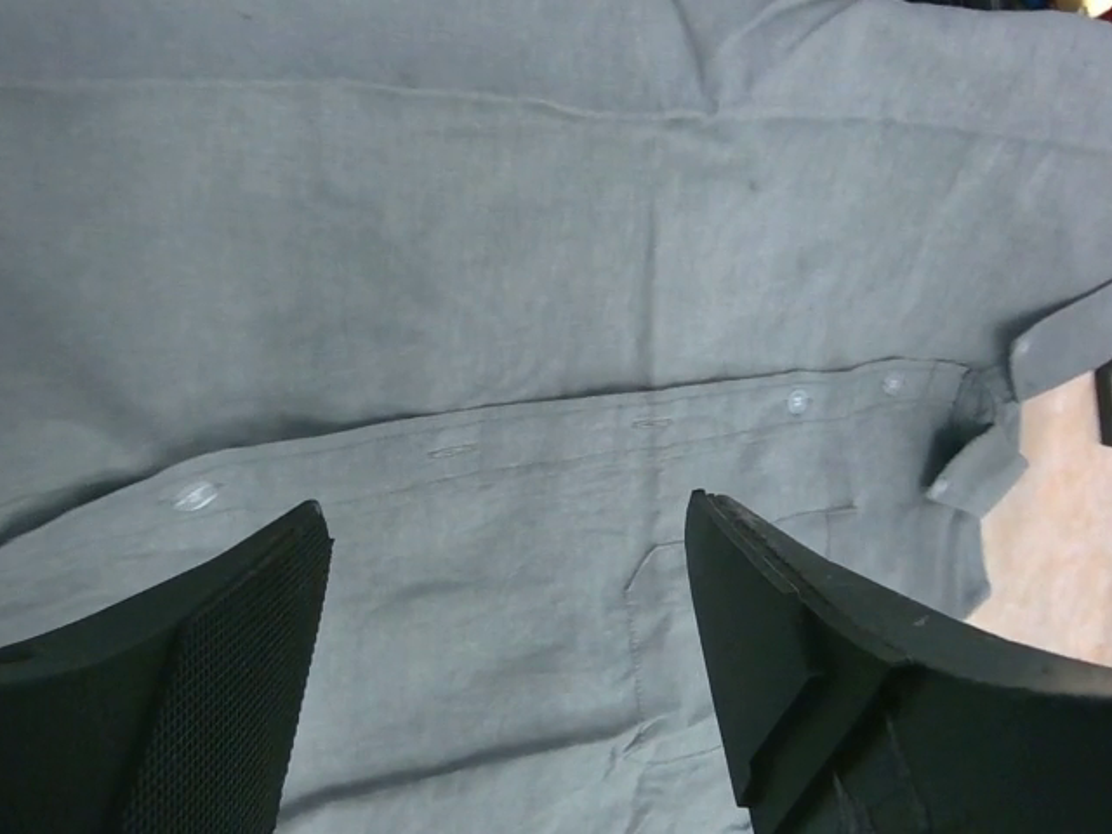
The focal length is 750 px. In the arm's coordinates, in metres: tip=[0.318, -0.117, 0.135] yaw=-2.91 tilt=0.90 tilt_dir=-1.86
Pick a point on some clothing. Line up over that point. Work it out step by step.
Clothing: at (475, 273)
Where the gripper would land: (325, 438)
Offset right in the image ≈ 0.056 m
Offset up in the image ≈ 0.056 m
Image right, in the arm's axes = (cos(yaw), sin(yaw)) = (cos(-2.91), sin(-2.91)) = (-0.973, -0.230)
Image up, in the arm's axes = (-sin(yaw), cos(yaw)) = (0.230, -0.973)
Move = offset right × image right + offset up × image up = 0.056 × (-0.973, -0.230) + 0.056 × (0.230, -0.973) = (-0.042, -0.067) m
Goal = tip + move = (0.318, -0.117) + (-0.042, -0.067) = (0.276, -0.184) m
Length of the move = √((-0.042)² + (-0.067)²) = 0.079 m
Lined up before the move (within 0.02 m)? 0.079 ≥ 0.02, so no
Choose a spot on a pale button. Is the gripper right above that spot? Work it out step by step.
Pale button: at (198, 494)
Where the gripper would land: (325, 438)
Offset right in the image ≈ -0.039 m
Offset up in the image ≈ -0.014 m
Image right, in the arm's axes = (cos(yaw), sin(yaw)) = (cos(-2.91), sin(-2.91)) = (-0.973, -0.230)
Image up, in the arm's axes = (-sin(yaw), cos(yaw)) = (0.230, -0.973)
Move = offset right × image right + offset up × image up = -0.039 × (-0.973, -0.230) + (-0.014) × (0.230, -0.973) = (0.035, 0.023) m
Goal = tip + move = (0.318, -0.117) + (0.035, 0.023) = (0.353, -0.094) m
Length of the move = √(0.035² + 0.023²) = 0.042 m
Lined up (within 0.02 m)? 0.042 ≥ 0.02, so no
